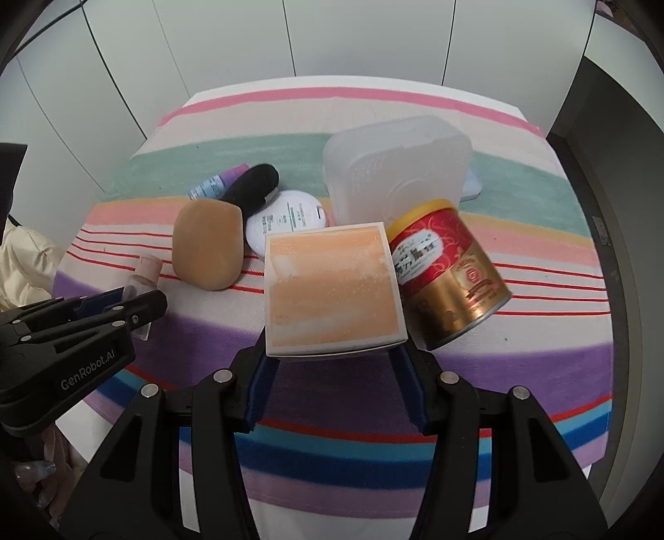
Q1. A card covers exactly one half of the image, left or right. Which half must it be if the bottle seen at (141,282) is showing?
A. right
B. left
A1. A.

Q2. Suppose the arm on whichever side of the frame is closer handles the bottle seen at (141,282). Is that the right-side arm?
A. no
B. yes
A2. A.

